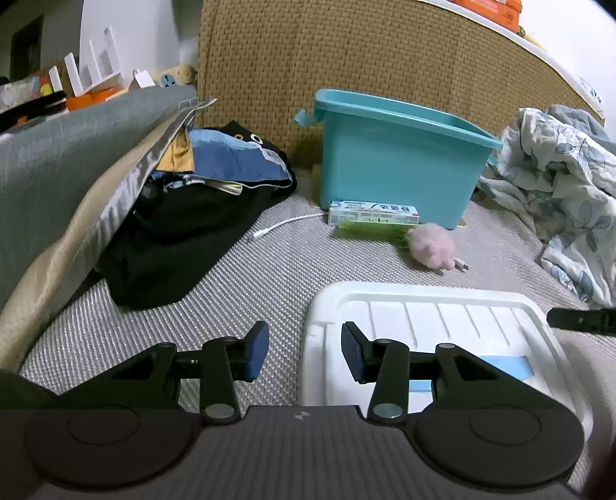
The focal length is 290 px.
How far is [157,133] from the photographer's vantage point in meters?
0.323

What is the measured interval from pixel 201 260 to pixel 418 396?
0.714ft

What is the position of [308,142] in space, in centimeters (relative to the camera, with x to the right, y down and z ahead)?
(0.9, -23.1, 54.6)

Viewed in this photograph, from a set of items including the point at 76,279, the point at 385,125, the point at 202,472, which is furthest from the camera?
the point at 385,125

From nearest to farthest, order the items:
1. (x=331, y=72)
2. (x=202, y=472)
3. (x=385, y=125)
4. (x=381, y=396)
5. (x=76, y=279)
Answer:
(x=202, y=472) → (x=381, y=396) → (x=76, y=279) → (x=385, y=125) → (x=331, y=72)

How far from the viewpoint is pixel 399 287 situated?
24.9 cm

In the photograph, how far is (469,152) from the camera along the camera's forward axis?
31.3 cm

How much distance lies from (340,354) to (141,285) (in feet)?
0.541

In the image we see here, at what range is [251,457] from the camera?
1.82 inches

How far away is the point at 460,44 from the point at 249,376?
2.261 ft

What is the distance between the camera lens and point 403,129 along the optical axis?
30.5cm

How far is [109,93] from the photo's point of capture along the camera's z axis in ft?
1.351

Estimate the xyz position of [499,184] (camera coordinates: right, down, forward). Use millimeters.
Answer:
(369, -138, 439)

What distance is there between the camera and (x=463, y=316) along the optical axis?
231 mm

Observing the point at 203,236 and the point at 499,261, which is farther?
the point at 499,261

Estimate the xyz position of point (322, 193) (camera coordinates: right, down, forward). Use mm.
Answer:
(25, -88, 389)

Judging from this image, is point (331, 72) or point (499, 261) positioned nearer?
point (499, 261)

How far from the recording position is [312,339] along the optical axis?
200 mm

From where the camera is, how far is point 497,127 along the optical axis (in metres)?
0.504

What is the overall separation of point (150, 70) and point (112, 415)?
0.688 metres

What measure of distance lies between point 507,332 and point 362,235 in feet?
0.684

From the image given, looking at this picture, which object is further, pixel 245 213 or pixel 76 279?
pixel 245 213

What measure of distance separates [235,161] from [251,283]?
0.662 ft
